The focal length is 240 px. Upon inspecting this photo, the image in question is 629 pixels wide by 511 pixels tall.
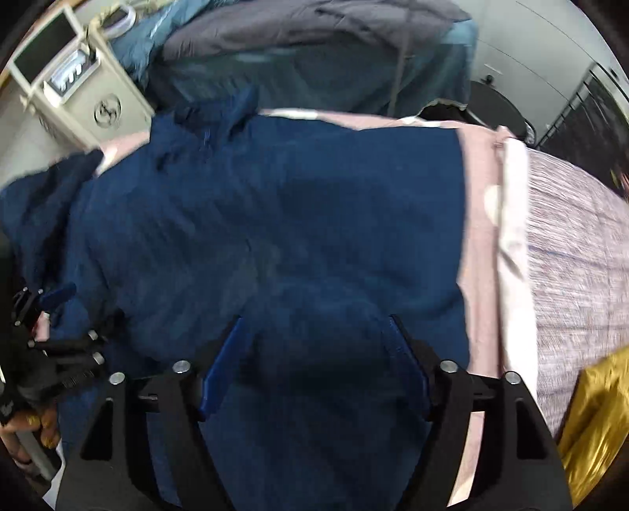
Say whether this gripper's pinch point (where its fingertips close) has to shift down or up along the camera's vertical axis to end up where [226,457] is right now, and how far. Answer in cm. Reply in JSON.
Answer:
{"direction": "down", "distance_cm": 13.2}

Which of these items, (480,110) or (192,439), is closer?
(192,439)

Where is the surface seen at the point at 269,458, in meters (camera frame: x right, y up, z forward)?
(-0.036, -0.159, 0.146)

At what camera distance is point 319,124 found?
0.215 m

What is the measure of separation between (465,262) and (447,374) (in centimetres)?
17.2

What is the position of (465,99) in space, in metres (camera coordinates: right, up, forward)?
(0.429, 0.456, 0.472)

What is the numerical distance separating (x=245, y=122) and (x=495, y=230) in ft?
0.950

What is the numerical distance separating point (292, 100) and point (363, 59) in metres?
0.291

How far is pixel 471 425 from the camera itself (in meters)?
0.152

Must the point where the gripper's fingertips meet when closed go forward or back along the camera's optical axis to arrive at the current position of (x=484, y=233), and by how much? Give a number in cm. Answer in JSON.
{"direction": "forward", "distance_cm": 7.4}

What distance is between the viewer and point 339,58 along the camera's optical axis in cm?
41.3

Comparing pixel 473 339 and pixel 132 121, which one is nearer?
pixel 473 339

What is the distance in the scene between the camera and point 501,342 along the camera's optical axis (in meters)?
0.170

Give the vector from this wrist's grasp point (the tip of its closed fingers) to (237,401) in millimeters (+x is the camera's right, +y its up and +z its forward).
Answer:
(-61, -74, 33)

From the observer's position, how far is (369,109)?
54.2cm

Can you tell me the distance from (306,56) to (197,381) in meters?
0.660

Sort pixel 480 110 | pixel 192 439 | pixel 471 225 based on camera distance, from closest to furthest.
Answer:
pixel 192 439 < pixel 471 225 < pixel 480 110

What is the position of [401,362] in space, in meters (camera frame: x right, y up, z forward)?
(0.035, -0.041, 0.087)

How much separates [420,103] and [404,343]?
0.635 m

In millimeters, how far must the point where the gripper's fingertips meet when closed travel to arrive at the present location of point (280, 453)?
120

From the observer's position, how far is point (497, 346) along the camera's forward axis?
0.558 ft

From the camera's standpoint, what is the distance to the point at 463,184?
152 mm

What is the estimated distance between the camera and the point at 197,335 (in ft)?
0.545

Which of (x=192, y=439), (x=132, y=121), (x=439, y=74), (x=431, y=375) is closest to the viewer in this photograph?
(x=192, y=439)

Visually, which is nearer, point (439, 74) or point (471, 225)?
point (471, 225)

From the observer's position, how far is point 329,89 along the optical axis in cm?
52.4
